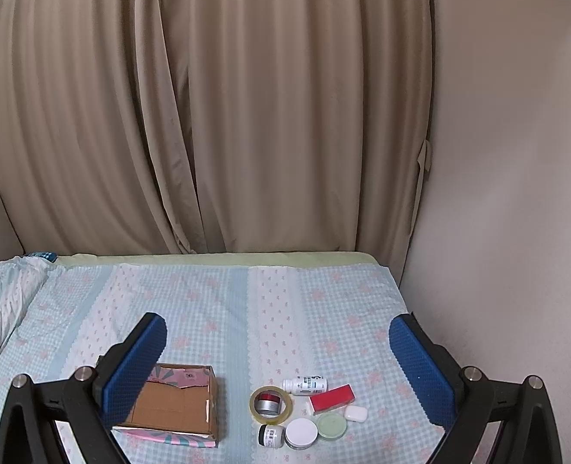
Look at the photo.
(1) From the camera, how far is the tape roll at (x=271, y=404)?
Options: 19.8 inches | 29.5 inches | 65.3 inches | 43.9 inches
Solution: 19.8 inches
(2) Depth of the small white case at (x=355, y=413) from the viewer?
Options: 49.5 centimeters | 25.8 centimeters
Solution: 49.5 centimeters
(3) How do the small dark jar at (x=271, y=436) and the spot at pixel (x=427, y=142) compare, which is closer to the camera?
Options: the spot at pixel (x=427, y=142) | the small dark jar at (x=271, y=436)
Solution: the small dark jar at (x=271, y=436)
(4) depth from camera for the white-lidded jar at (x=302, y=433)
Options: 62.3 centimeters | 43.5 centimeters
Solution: 43.5 centimeters
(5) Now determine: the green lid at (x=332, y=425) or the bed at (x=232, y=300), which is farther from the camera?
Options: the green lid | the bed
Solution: the bed
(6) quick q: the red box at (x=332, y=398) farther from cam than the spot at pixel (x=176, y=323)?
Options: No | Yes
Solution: No
